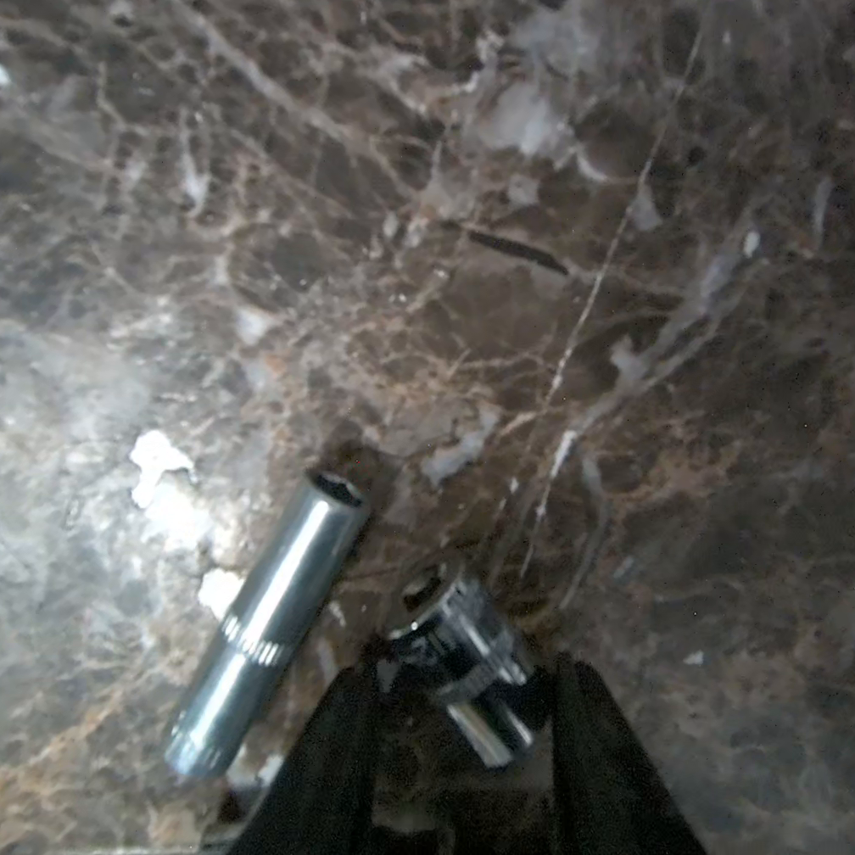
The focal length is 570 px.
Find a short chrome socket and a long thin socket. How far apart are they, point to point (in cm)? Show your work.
Short chrome socket: pixel (463, 631), depth ~ 9.0 cm
Long thin socket: pixel (270, 631), depth ~ 8.7 cm
Offset across the image ~ 2.9 cm
Depth offset = 9.0 - 8.7 = 0.3 cm
Straight-line distance = sqrt(offset across the image**2 + depth offset**2) = sqrt(2.9**2 + 0.3**2) = 2.9 cm
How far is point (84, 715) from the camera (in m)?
0.09
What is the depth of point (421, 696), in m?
0.10
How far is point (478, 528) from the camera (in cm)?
9.7
